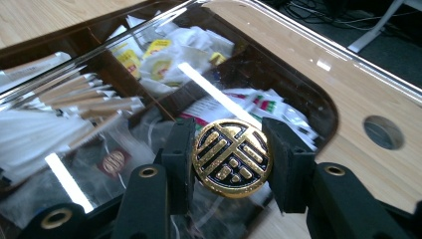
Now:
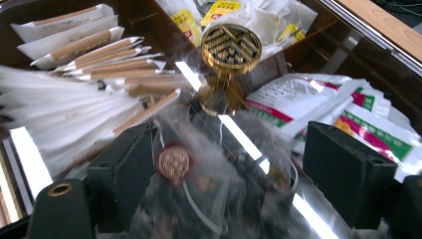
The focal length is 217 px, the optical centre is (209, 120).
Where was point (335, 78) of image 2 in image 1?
[246, 90]
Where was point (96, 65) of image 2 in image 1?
[56, 98]
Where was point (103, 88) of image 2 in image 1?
[61, 114]
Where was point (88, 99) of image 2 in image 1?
[48, 124]
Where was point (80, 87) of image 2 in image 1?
[42, 115]
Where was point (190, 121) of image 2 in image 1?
[129, 132]
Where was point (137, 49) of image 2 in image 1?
[91, 83]
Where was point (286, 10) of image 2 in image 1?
[209, 42]
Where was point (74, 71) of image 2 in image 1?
[38, 104]
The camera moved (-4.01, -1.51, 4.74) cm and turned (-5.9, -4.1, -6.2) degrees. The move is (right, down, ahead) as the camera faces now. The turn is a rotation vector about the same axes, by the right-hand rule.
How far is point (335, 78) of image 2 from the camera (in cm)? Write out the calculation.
Same point in image 1: (246, 90)
Lens distortion: small
Corrected for the turn = (246, 90) rotated by (5.9, 4.1, 6.2) degrees = (267, 71)
Shift in x = 267 - 335 = -68 px
Pixels from centre = 267 - 209 = 58 px
Depth = (focal length * move right - pixels from centre * move ahead) / shift = (217 * (-4.01) - 58 * 4.74) / (-68) = (-870.17 - 274.92) / (-68) = -1145.09 / (-68) = 16.8 cm
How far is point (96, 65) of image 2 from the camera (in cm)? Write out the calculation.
Same point in image 1: (56, 98)
Lens distortion: small
Corrected for the turn = (56, 98) rotated by (5.9, 4.1, 6.2) degrees = (80, 61)
Shift in x = 80 - 96 = -16 px
Pixels from centre = 80 - 209 = -129 px
Depth = (focal length * move right - pixels from centre * move ahead) / shift = (217 * (-4.01) - (-129) * 4.74) / (-16) = (-870.17 - (-611.46)) / (-16) = -258.71 / (-16) = 16.2 cm
